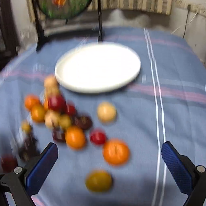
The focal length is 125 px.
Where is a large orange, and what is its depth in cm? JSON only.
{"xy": [116, 152], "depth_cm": 18.5}
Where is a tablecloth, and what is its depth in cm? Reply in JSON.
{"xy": [182, 117], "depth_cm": 24.7}
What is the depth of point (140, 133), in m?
0.234
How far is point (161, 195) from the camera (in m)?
0.156
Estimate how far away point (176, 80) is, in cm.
31.9
